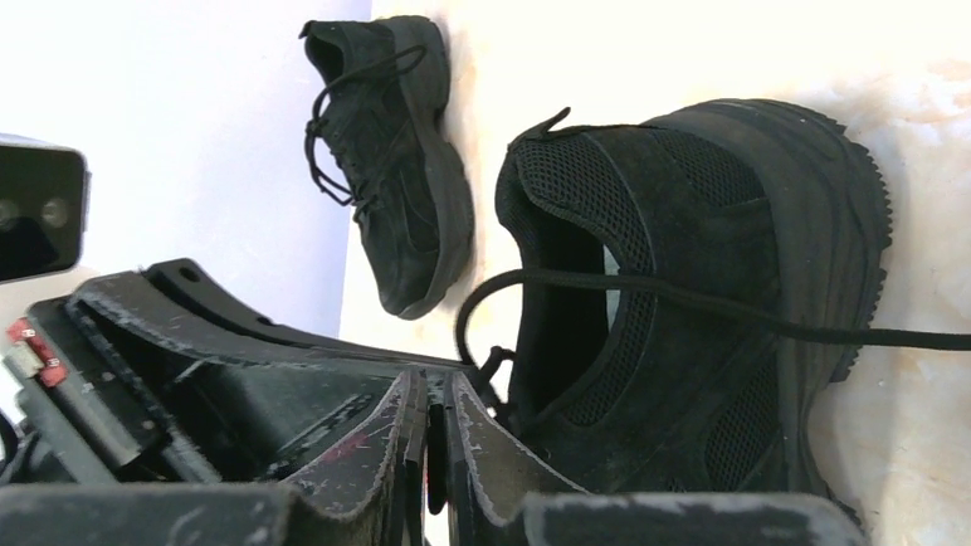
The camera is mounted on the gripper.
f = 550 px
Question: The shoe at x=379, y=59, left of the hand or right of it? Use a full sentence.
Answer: With the gripper as reference, the shoe at x=379, y=59 sits to the left.

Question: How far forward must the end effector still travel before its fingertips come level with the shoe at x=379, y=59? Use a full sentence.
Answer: In the gripper's forward direction, the gap from the tips to the shoe at x=379, y=59 measures 14.1 in.

